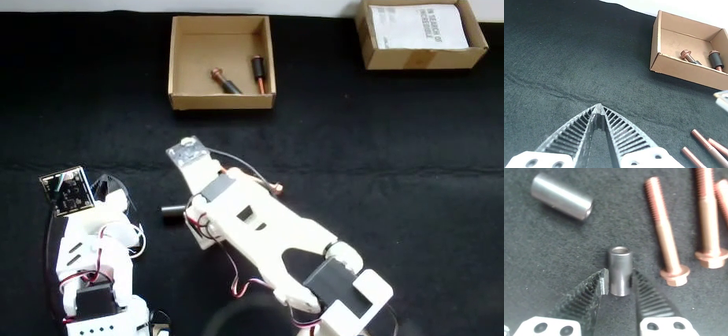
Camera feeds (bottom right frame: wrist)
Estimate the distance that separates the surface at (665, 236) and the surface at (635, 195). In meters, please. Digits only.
0.040
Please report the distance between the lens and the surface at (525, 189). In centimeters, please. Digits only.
12.7
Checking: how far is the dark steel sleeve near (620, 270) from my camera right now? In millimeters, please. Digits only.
119
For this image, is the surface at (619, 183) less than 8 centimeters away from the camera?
nope
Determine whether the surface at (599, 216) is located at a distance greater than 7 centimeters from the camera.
yep
